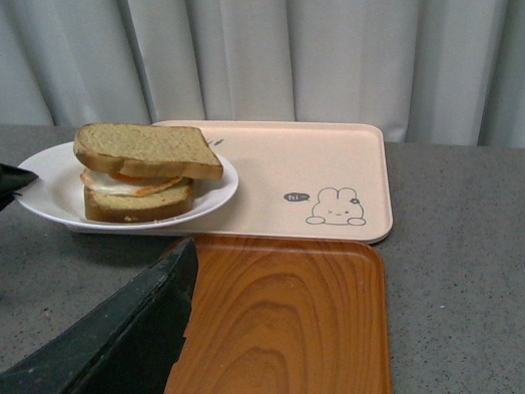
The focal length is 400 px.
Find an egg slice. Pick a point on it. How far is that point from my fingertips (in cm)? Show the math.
Where the fingertips would meet: pixel (352, 247), depth ≈ 10.0 cm
Egg slice: pixel (101, 182), depth ≈ 41.1 cm
Forward = object depth − fingertip depth = 41.1 − 10.0 = 31.1 cm
Right of the fingertips ≈ -23.5 cm
Down from the fingertips ≈ 0.4 cm
Straight-line distance = √(forward² + right² + down²) = √(31.1² + (-23.5)² + 0.4²) = 39.0 cm
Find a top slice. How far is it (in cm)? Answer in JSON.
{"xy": [127, 148], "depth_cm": 42.2}
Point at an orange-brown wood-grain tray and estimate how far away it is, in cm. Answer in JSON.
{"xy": [288, 319], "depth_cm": 34.6}
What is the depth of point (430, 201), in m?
0.496
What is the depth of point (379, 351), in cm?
32.1
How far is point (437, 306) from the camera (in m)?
0.361
